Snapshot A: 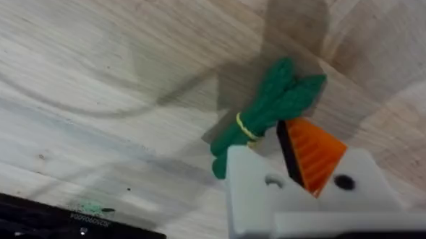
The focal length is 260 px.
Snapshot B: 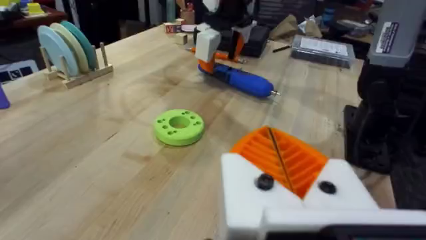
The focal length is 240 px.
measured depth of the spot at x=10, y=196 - 314 mm
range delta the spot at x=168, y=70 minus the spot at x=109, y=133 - 227 mm
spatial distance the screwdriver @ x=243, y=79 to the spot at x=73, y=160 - 386 mm
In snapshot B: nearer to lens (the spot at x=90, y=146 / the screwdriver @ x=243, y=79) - the spot at x=90, y=146
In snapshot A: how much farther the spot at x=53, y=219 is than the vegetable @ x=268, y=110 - 80 mm
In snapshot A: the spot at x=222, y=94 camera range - 187 mm
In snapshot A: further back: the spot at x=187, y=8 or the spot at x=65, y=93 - the spot at x=65, y=93
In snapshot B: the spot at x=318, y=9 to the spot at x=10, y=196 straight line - 2085 mm
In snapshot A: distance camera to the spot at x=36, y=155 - 230 mm
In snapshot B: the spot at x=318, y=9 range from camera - 1832 mm
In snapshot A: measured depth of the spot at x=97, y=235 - 287 mm
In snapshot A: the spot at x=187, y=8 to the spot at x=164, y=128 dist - 92 mm
